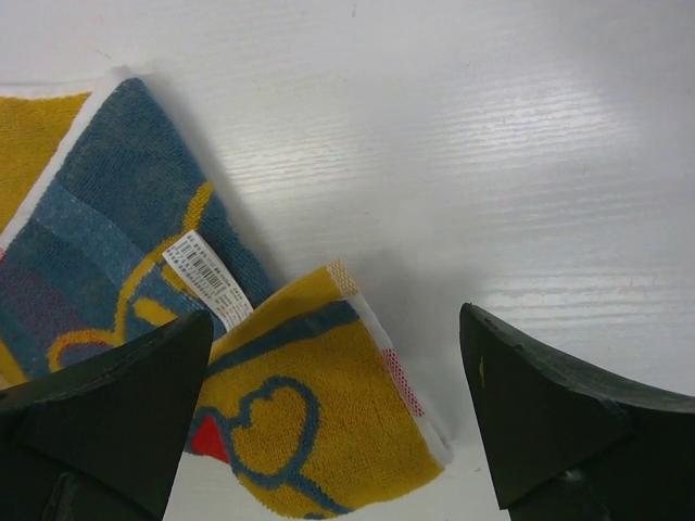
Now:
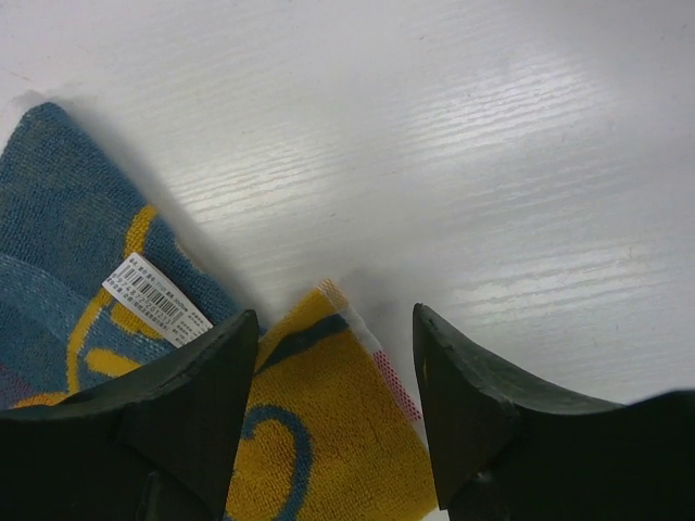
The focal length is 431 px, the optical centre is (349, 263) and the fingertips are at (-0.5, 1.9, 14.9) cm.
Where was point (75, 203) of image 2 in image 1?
[150, 167]
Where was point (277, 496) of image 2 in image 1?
[286, 450]
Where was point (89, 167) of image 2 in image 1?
[168, 138]
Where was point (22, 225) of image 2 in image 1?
[101, 178]
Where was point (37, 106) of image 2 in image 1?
[132, 79]
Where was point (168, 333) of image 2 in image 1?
[211, 302]
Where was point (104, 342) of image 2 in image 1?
[152, 294]
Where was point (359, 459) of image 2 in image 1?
[362, 433]
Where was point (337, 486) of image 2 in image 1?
[338, 452]
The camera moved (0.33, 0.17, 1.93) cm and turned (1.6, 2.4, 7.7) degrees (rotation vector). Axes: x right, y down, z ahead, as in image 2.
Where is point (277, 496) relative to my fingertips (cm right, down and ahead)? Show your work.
In image 1: (286, 450)
Lens distortion: small
Without the rotation = (286, 450) rotated by (-1.6, -2.4, -7.7) degrees = (294, 474)
Disparity in y = 474 - 496 = -22 px
Pixels from centre = 474 - 263 = 211 px
Depth = (focal length × move down - pixels from centre × move ahead) / disparity = (431 × 0.17 - 211 × 1.93) / (-22) = (73.27 - 407.23) / (-22) = -333.96 / (-22) = 15.2 cm
Right of the camera = (x - centre x) × depth / focal length = (277 - 349) × 15.2 / 431 = -2.5 cm
Down from the camera = (y - centre y) × depth / focal length = (496 - 263) × 15.2 / 431 = 8.2 cm
Offset = (right, down, depth) - fingertips = (-2.5, 8.2, 15.2) - (-0.5, 1.9, 14.9) = (-2.0, 6.3, 0.3) cm
Is that point where the fingertips would close? no
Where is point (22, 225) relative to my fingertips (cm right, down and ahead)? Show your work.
In image 1: (101, 178)
Lens distortion: small
Without the rotation = (101, 178) rotated by (-1.6, -2.4, -7.7) degrees = (69, 224)
Disparity in x = 69 - 22 = 47 px
Pixels from centre = 69 - 349 = -280 px
Depth = (focal length × move right - pixels from centre × move ahead) / disparity = (431 × 0.33 - (-280) × 1.93) / 47 = (142.23 - (-540.4)) / 47 = 682.63 / 47 = 14.5 cm
Right of the camera ≈ -11.2 cm
Down from the camera ≈ -1.3 cm
Offset = (right, down, depth) - fingertips = (-11.2, -1.3, 14.5) - (-0.5, 1.9, 14.9) = (-10.7, -3.2, -0.4) cm
Is that point where the fingertips would close? no
